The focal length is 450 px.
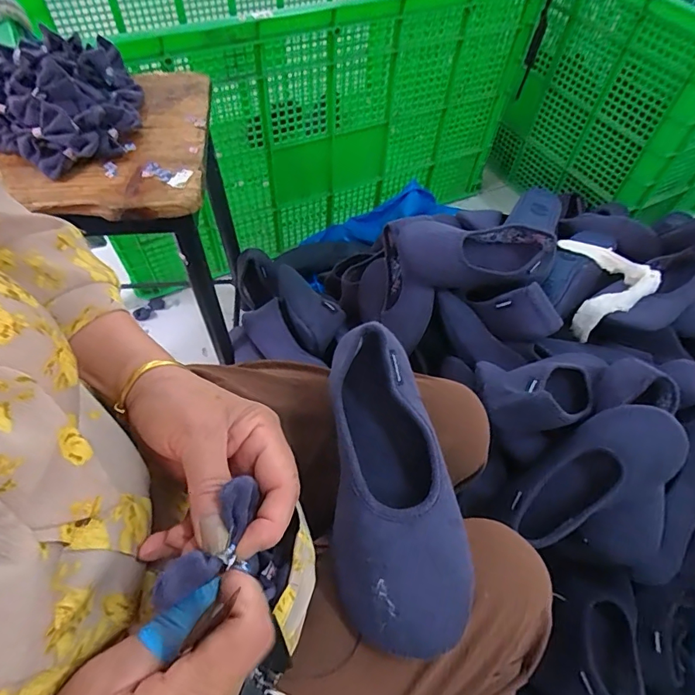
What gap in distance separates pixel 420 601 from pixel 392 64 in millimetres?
972

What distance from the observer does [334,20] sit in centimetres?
79.5

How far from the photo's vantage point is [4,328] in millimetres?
188

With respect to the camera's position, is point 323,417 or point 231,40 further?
point 231,40

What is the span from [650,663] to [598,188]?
1045mm

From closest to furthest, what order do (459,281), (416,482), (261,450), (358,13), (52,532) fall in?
(52,532) < (261,450) < (416,482) < (459,281) < (358,13)

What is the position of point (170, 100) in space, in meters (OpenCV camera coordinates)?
(-0.241, -0.336, 0.614)

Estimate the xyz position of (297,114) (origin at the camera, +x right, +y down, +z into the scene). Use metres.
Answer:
(-0.102, -0.473, 0.913)

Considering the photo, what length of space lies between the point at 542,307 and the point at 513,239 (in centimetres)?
14.1

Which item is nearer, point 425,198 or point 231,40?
point 231,40

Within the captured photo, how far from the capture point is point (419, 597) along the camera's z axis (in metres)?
0.297

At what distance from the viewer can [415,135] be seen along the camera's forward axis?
3.612 ft

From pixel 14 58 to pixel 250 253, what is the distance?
1.414 ft

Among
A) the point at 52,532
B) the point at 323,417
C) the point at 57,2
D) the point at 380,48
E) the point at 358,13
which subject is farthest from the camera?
the point at 57,2

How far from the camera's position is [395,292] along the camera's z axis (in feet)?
2.465

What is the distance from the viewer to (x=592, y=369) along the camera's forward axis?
62.2 centimetres

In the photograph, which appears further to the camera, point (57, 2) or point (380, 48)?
point (57, 2)

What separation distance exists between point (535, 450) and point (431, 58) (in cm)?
81.0

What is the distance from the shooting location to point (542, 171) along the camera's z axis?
127.8 cm

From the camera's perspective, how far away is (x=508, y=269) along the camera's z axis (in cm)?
66.8

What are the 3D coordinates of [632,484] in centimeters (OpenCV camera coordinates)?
(32.9, 15.9, 52.0)

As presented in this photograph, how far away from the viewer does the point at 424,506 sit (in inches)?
12.75

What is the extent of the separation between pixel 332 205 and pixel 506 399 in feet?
2.561
